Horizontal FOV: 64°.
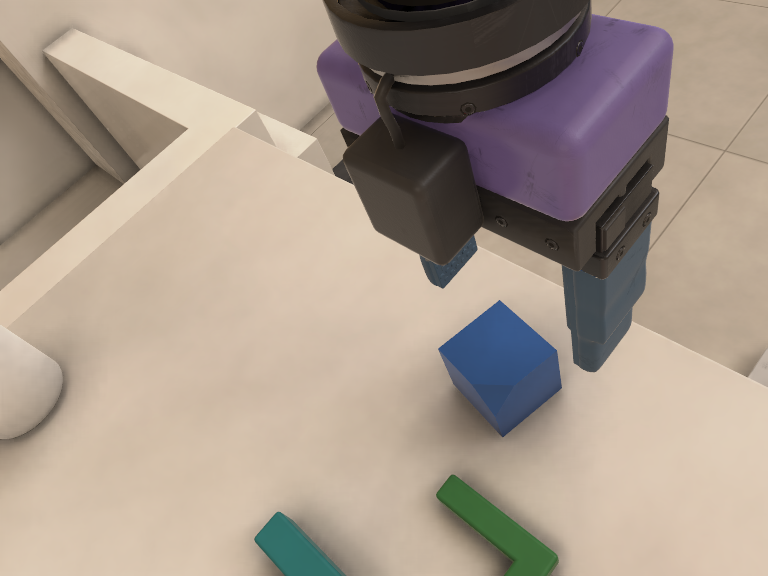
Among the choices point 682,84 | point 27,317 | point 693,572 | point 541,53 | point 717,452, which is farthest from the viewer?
point 682,84

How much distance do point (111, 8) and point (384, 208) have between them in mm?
1392

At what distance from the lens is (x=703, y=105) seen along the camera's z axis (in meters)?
1.423

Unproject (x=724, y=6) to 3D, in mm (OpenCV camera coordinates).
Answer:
(891, -736, 1595)

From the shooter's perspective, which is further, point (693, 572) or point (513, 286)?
point (513, 286)

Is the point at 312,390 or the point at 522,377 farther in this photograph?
the point at 312,390

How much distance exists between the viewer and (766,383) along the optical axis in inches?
38.94

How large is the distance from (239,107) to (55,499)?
2.233ft

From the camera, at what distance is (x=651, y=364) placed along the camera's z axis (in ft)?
1.004

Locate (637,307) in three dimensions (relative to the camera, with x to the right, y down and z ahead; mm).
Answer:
(491, 38, 1180)

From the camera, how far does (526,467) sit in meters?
0.295

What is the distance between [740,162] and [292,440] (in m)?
1.309

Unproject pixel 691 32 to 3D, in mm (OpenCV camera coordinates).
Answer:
(794, -660, 1574)

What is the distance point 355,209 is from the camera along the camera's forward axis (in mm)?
430

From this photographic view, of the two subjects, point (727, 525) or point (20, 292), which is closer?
point (727, 525)

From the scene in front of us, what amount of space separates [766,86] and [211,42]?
131.5cm

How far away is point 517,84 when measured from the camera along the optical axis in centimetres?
14.7

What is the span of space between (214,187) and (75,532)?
266 mm

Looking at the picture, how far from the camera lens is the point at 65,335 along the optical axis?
0.442 m

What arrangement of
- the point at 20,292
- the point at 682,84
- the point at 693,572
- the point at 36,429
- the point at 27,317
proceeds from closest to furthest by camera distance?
the point at 693,572 < the point at 36,429 < the point at 27,317 < the point at 20,292 < the point at 682,84

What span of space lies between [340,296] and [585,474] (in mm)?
180

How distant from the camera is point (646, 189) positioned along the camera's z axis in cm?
18.3

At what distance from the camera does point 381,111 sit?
0.157 metres
